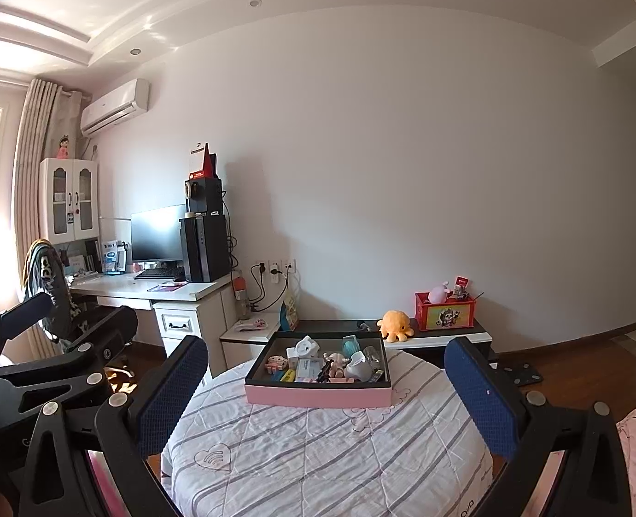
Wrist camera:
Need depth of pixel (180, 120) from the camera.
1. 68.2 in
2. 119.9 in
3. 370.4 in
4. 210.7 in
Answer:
1. 68.2 in
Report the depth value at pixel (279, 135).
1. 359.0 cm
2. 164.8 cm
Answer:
2. 164.8 cm
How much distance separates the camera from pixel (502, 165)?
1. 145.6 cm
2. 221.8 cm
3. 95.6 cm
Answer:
1. 145.6 cm
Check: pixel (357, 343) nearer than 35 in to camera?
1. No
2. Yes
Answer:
2. Yes
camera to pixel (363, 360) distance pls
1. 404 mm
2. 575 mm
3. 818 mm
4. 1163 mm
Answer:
2. 575 mm
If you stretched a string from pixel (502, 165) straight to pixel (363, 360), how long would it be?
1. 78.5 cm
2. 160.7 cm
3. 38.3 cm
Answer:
2. 160.7 cm
